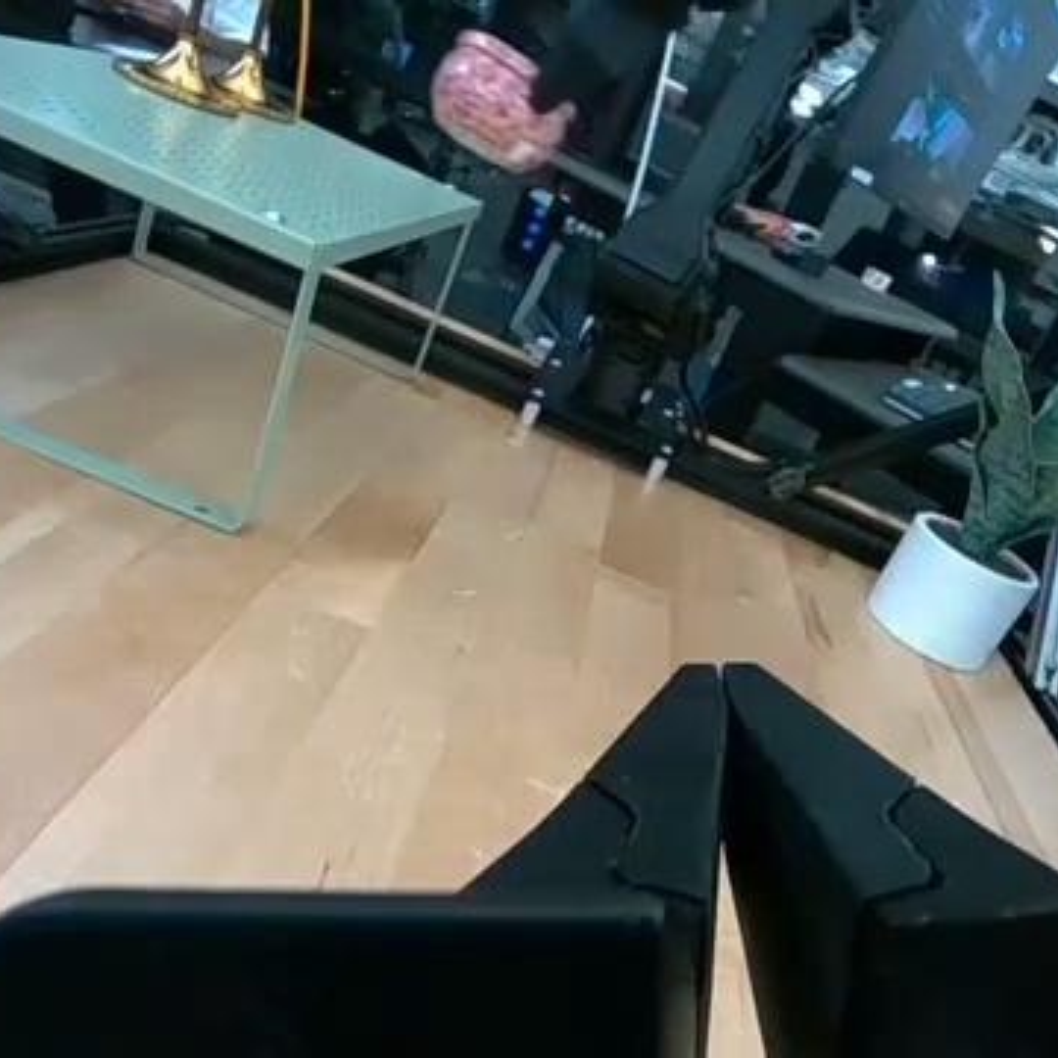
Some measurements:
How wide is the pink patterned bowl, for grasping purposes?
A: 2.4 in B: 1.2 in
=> A
